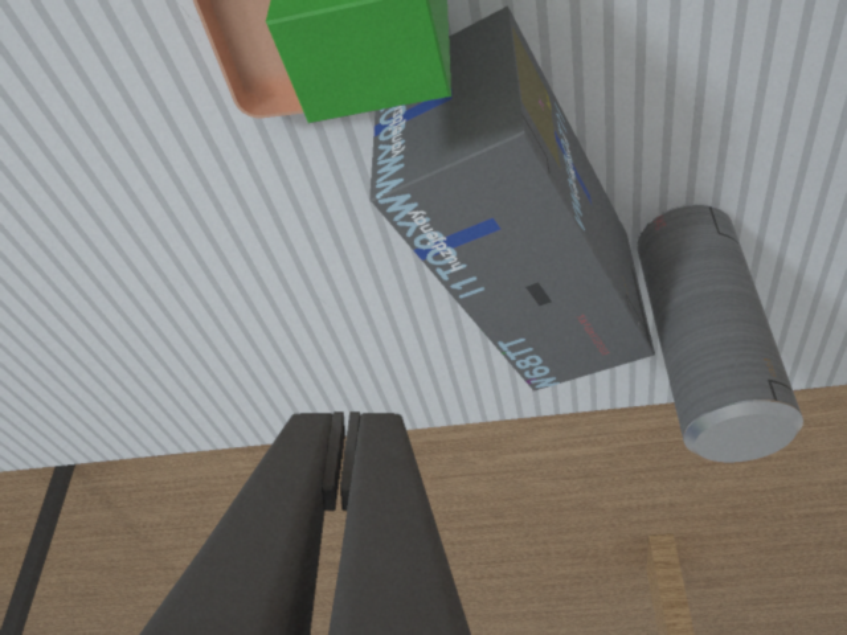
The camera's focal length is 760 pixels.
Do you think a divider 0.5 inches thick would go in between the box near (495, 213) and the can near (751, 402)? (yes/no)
no
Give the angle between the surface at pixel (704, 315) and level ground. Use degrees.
90 degrees
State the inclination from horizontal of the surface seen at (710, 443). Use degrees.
0 degrees
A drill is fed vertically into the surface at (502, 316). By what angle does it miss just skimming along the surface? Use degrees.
90 degrees
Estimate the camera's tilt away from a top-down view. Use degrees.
51 degrees
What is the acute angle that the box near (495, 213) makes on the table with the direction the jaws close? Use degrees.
60 degrees
